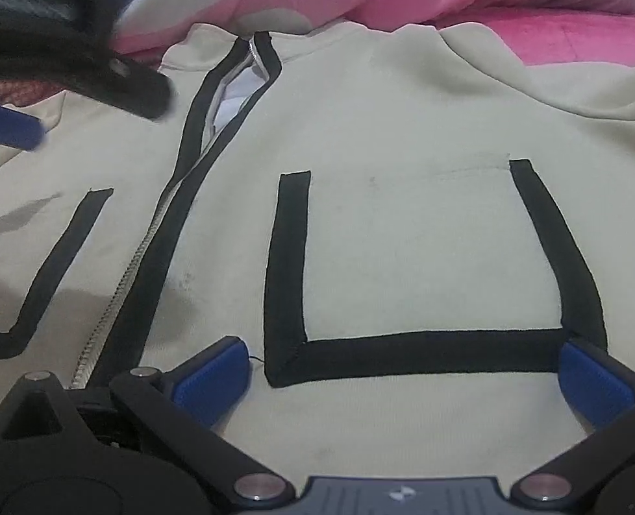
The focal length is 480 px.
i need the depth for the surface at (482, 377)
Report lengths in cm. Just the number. 12.8
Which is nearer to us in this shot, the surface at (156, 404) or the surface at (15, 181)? surface at (156, 404)
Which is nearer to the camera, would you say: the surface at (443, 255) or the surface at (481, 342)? surface at (481, 342)
